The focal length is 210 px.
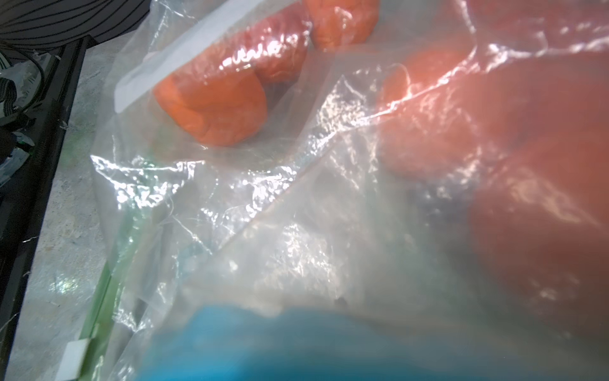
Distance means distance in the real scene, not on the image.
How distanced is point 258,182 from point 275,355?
5.9 centimetres

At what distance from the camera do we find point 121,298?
12.6 cm

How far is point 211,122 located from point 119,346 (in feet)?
0.399

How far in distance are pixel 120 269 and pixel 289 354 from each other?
0.133 meters

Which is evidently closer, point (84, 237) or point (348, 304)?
point (348, 304)

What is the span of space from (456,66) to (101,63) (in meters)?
0.438

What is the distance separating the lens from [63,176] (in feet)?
0.628

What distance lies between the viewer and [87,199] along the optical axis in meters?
0.172

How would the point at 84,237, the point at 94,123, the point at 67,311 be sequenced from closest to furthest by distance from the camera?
the point at 67,311
the point at 84,237
the point at 94,123

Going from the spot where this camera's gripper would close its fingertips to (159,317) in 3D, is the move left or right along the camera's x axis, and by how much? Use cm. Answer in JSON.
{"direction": "left", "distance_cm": 8.3}

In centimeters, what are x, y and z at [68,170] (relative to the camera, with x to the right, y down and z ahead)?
(-22.1, -1.5, 19.4)

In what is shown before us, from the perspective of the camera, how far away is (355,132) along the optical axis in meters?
0.077

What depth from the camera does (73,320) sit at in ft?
0.408

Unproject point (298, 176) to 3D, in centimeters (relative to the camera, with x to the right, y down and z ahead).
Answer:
(-0.5, -0.4, 8.5)

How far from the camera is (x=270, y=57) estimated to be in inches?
3.55

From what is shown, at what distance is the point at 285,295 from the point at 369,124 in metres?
0.062

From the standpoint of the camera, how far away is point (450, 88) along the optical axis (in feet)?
0.214

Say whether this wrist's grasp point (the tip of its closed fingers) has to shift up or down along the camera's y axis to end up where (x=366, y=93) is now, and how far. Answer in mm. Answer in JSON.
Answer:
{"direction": "up", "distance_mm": 83}

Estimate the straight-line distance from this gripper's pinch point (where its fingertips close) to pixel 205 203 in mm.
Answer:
66

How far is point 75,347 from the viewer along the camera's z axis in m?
0.116

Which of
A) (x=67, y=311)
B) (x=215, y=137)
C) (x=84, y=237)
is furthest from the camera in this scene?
(x=84, y=237)

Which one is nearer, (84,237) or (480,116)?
(480,116)

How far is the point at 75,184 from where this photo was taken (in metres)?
0.183

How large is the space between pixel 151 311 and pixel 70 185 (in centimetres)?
15.0

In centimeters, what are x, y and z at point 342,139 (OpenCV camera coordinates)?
(1.2, -1.7, 8.0)

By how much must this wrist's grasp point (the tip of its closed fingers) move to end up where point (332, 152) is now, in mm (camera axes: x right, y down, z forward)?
(8, -63, -15)

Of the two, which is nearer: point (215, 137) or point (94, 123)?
point (215, 137)
